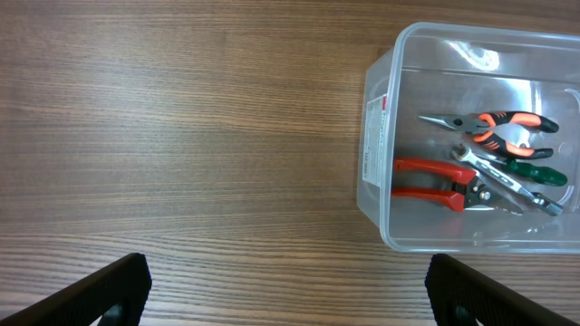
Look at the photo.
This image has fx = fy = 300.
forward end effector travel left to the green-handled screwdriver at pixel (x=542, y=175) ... 0.232 meters
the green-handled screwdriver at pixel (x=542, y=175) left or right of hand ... right
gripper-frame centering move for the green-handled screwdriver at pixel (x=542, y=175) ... 0.297 meters right, then 0.092 meters down
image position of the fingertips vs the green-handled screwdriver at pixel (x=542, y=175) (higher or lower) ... lower
